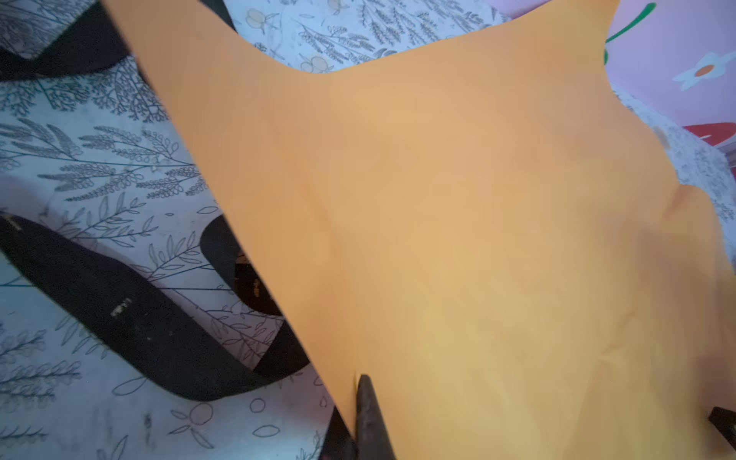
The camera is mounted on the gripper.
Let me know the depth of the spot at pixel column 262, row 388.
The depth is 119 mm.
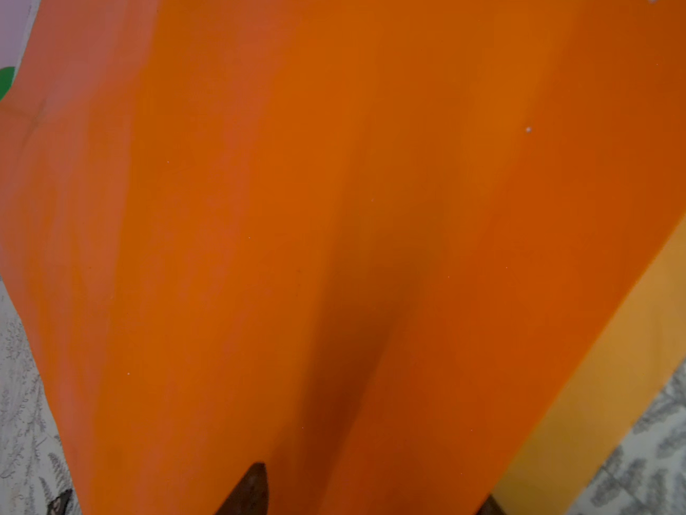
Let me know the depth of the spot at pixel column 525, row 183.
The depth is 93 mm.
